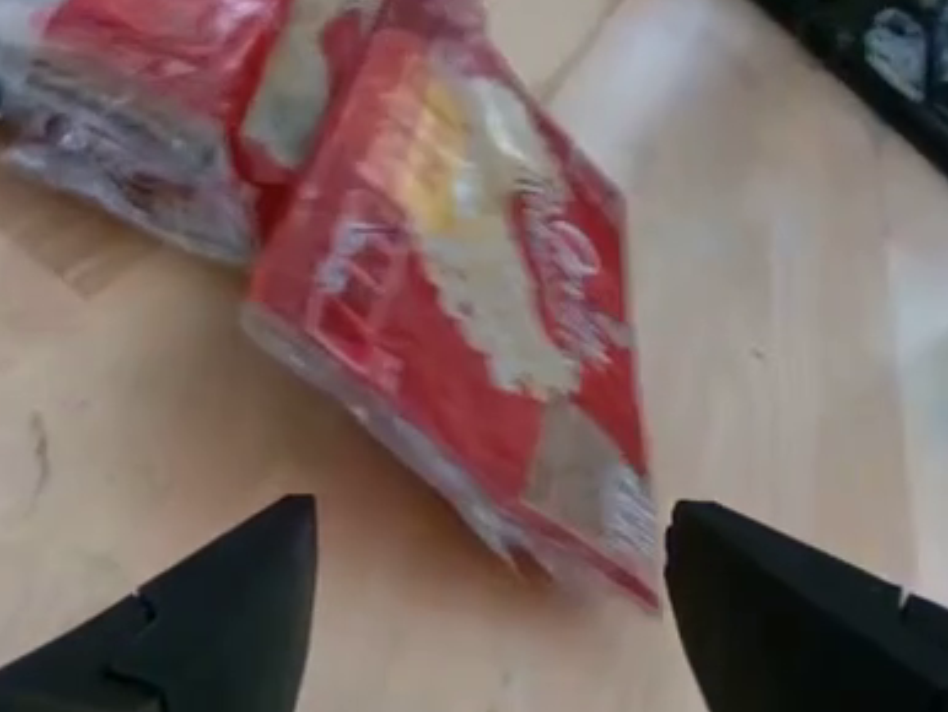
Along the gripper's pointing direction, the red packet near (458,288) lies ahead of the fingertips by 65 mm.
